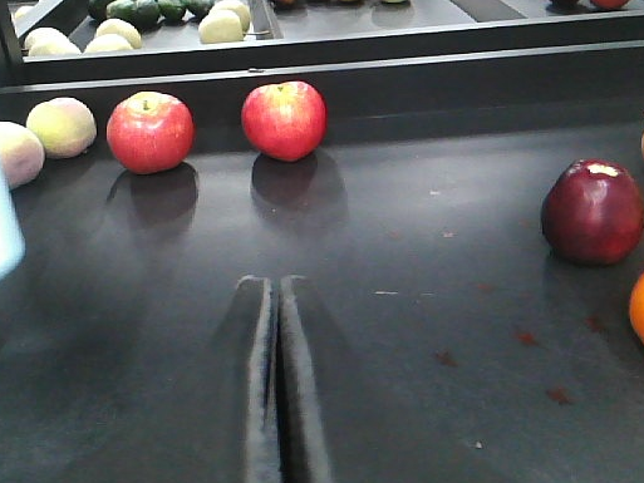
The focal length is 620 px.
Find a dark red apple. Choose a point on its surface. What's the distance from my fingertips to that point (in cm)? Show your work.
Where the fingertips would meet: pixel (274, 323), depth ≈ 12.0 cm
Dark red apple: pixel (594, 210), depth ≈ 49.3 cm
Ahead = object depth - fingertip depth = 49.3 - 12.0 = 37.3 cm
Right of the fingertips ≈ 25.3 cm
Down from the fingertips ≈ 0.2 cm
Distance = sqrt(ahead^2 + right^2 + down^2) = sqrt(37.3^2 + 25.3^2 + 0.2^2) = 45.1 cm
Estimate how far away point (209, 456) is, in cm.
6.3
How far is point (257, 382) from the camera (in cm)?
8.3
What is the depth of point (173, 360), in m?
0.468
